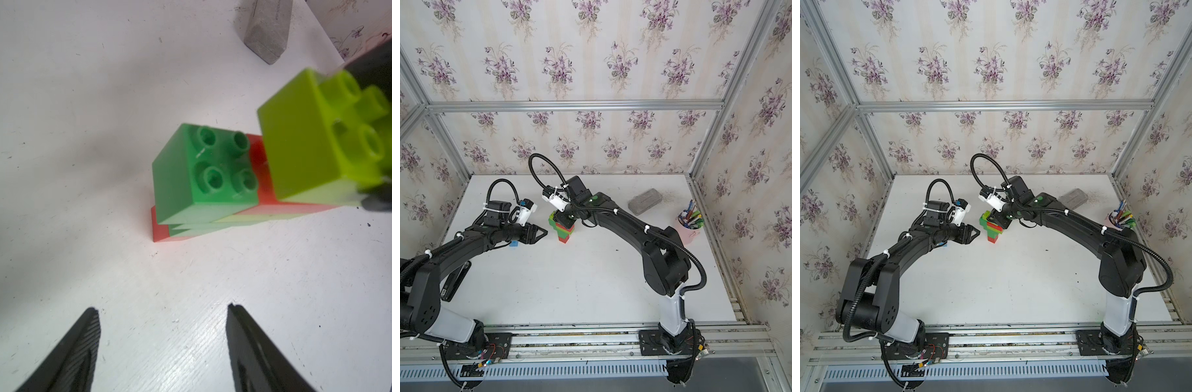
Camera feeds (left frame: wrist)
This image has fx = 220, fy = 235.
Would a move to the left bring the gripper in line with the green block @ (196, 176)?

No.

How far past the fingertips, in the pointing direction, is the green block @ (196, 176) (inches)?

0.6 inches.

